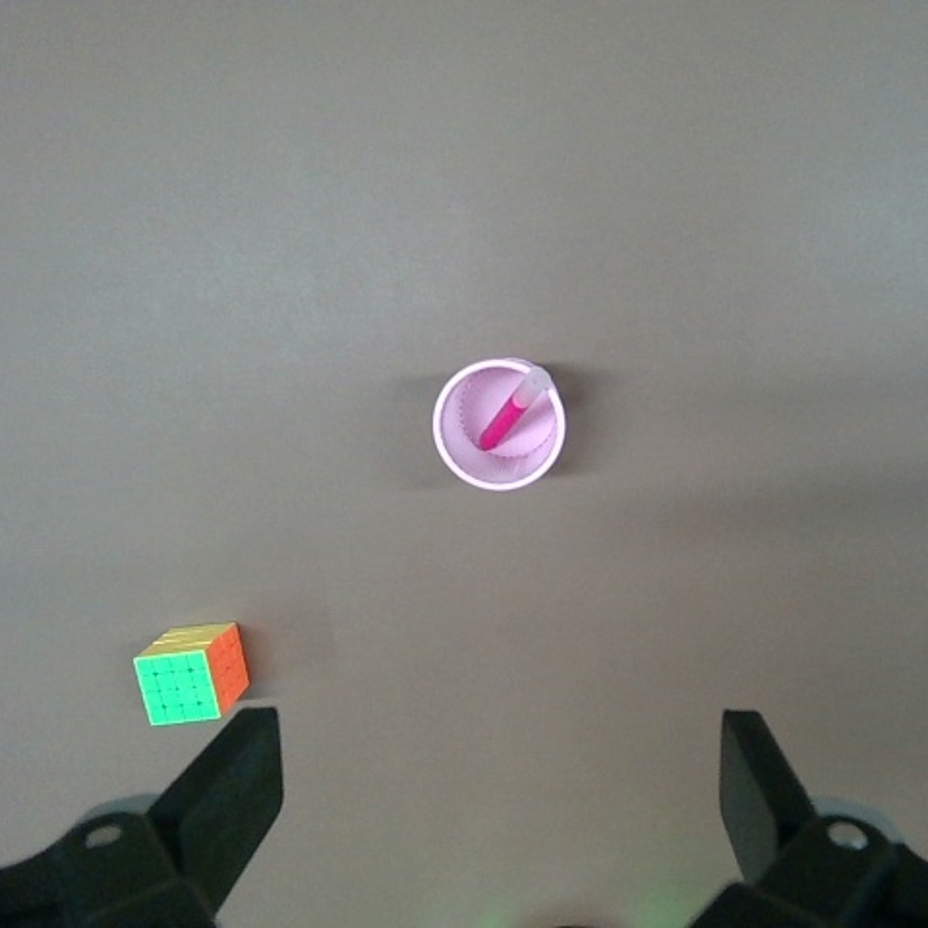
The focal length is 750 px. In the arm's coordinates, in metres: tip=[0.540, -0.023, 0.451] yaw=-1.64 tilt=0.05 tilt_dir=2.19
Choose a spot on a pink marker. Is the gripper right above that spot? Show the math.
Pink marker: pixel (505, 414)
Going straight down, the gripper lands at: (560, 480)
Offset right in the picture ≈ -0.036 m
Offset up in the picture ≈ 0.058 m
Picture right, in the arm's axes = (cos(yaw), sin(yaw)) = (cos(-1.64), sin(-1.64)) = (-0.069, -0.998)
Picture up, in the arm's axes = (-sin(yaw), cos(yaw)) = (0.998, -0.069)
Move = offset right × picture right + offset up × picture up = -0.036 × (-0.069, -0.998) + 0.058 × (0.998, -0.069) = (0.060, 0.032) m
Target = tip + move = (0.540, -0.023) + (0.060, 0.032) = (0.600, 0.009) m
Distance to move = √(0.060² + 0.032²) = 0.068 m
Lined up (within 0.02 m)? 0.068 ≥ 0.02, so no
